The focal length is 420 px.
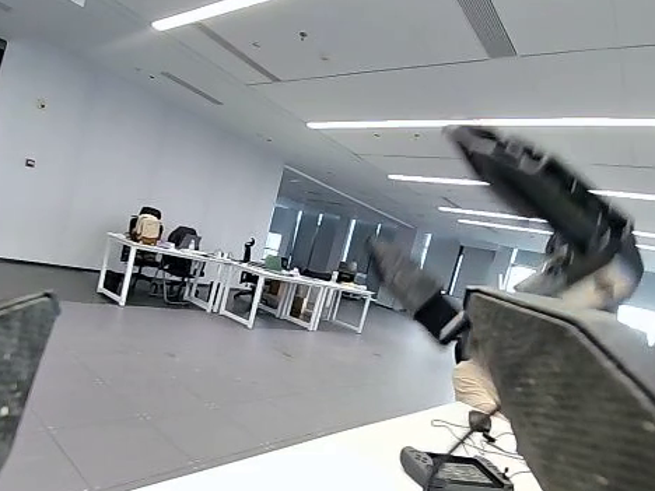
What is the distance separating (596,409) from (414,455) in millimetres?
765

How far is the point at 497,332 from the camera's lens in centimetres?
9.2

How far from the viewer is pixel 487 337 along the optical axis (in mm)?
96

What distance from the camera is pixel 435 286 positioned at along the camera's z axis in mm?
273

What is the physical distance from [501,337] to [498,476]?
0.842 m

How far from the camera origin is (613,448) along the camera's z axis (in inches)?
2.68

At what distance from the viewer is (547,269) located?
0.284 m

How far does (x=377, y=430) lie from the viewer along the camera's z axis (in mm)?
887

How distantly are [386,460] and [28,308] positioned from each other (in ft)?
2.580

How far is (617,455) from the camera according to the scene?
67 mm

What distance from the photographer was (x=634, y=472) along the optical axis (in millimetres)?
65

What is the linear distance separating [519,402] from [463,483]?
29.72 inches

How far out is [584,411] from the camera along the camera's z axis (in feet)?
0.236

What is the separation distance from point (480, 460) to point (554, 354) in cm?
86.9

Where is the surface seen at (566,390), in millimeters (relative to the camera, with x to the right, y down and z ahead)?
(41, 25, 75)

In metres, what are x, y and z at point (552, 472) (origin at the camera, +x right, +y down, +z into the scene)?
(0.041, 0.042, 0.078)

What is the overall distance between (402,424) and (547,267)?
780 millimetres

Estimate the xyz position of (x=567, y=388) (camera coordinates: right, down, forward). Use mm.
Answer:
(41, 25, 75)
